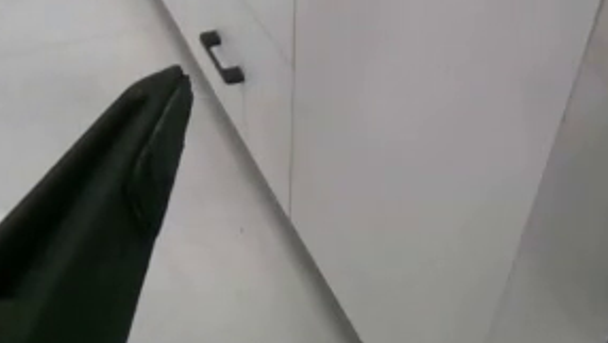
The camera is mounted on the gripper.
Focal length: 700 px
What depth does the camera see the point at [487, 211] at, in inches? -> I'd estimate 17.4 in.
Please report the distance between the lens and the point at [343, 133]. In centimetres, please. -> Roughly 65.3 cm from the viewpoint.
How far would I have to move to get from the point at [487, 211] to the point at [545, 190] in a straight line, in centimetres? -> About 6.6 cm.
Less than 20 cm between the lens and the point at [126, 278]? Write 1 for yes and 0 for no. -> 1
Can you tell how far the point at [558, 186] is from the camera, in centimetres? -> Estimated at 36.6 cm.
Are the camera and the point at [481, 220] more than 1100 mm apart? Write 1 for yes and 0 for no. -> 0
